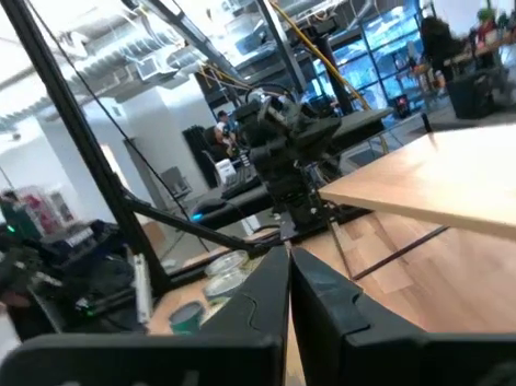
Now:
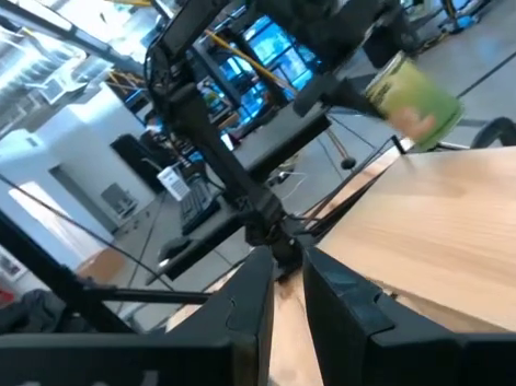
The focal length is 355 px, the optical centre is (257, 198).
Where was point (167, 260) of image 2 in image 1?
[200, 215]
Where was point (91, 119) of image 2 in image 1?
[172, 104]
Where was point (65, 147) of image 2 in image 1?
[143, 123]
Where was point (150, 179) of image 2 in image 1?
[207, 172]
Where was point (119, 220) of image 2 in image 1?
[170, 201]
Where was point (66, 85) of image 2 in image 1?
[160, 67]
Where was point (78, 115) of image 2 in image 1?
[162, 97]
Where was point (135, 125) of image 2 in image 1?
[209, 118]
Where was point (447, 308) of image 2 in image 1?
[410, 209]
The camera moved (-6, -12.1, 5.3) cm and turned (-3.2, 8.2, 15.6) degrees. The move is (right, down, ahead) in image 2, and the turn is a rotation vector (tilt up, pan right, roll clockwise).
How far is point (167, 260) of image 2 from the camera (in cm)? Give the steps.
Match in image 1: (200, 215)
Lens distortion: small
Without the rotation = (200, 215) rotated by (3.2, -8.2, -15.6) degrees = (151, 218)
Shift in y = 218 − 260 = -42 px
Pixels from centre = 218 − 198 = 20 px
Depth = (focal length × move down − pixels from centre × move ahead) ÷ shift = (355 × (-12.1) − 20 × 5.3) ÷ (-42) = (-4295.5 − 106) ÷ (-42) = -4401.5 ÷ (-42) = 104.8 cm
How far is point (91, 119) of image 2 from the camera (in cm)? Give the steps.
Match in image 1: (172, 104)
Lens distortion: small
Without the rotation = (172, 104) rotated by (3.2, -8.2, -15.6) degrees = (88, 113)
Shift in y = 113 − 119 = -6 px, too small to triangulate
Estimated depth ≈ 473.2 cm
